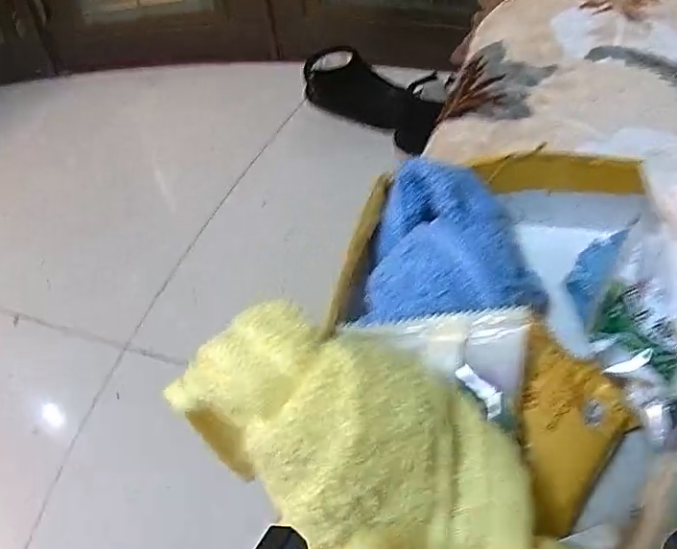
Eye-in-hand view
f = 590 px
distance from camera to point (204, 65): 57 in
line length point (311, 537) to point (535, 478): 3 in
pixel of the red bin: not found
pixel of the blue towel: (445, 249)
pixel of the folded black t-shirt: not in view
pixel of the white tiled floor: (13, 307)
